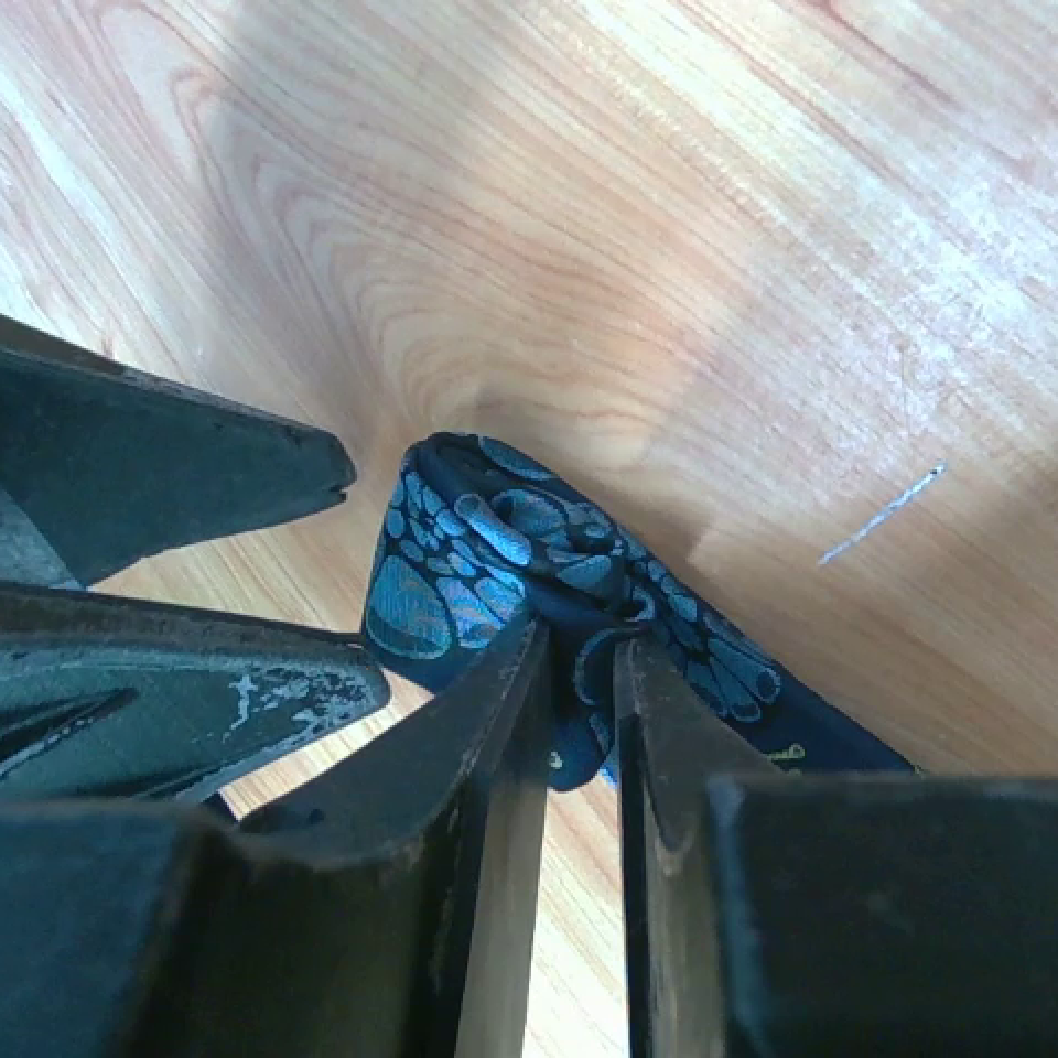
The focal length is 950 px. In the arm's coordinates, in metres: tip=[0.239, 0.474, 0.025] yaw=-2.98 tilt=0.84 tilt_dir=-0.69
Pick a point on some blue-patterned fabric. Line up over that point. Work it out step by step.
Blue-patterned fabric: at (497, 545)
Where the gripper would land: (623, 617)
Error right in the image ~ -0.009 m
Error up in the image ~ 0.016 m
Image right, in the arm's axes = (cos(yaw), sin(yaw)) = (cos(-2.98), sin(-2.98)) = (-0.987, -0.161)
Image up, in the arm's axes = (-sin(yaw), cos(yaw)) = (0.161, -0.987)
Move = error right * image right + error up * image up = -0.009 * (-0.987, -0.161) + 0.016 * (0.161, -0.987) = (0.011, -0.014) m
Target = tip + move = (0.239, 0.474) + (0.011, -0.014) = (0.250, 0.460) m
Distance to move = sqrt(0.011**2 + (-0.014)**2) = 0.018 m
Lined up to begin with (within 0.02 m)? 0.018 < 0.02, so yes
